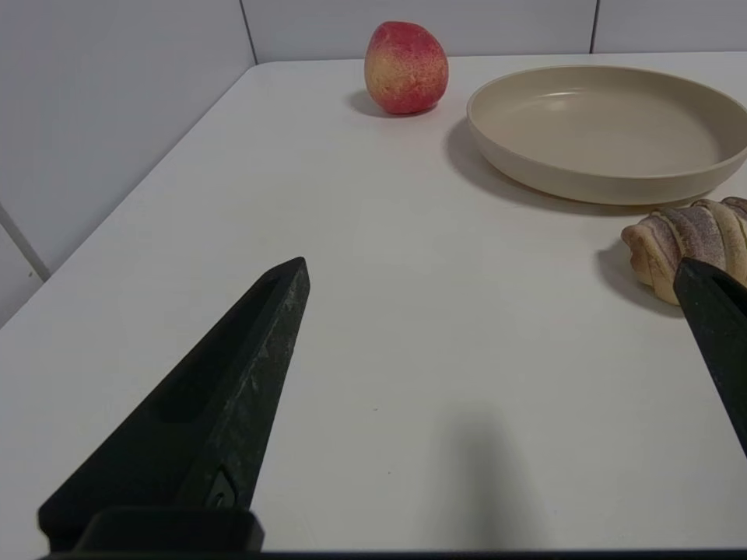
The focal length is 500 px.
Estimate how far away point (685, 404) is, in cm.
21.3
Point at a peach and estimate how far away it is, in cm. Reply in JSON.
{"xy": [404, 59], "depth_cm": 42.1}
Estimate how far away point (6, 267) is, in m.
0.27
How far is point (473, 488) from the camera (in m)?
0.19
